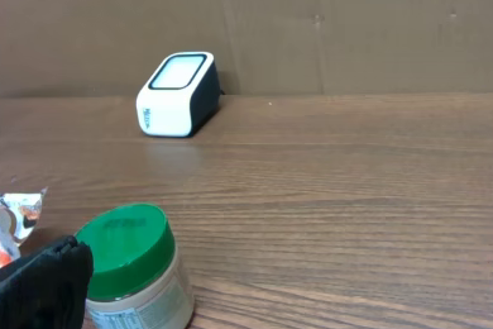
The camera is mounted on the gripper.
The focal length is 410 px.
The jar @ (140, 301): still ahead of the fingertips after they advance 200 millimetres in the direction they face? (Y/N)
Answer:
N
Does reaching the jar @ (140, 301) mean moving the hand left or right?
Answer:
Left
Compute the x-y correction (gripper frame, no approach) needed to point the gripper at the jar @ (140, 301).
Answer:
Left 103 millimetres / down 149 millimetres
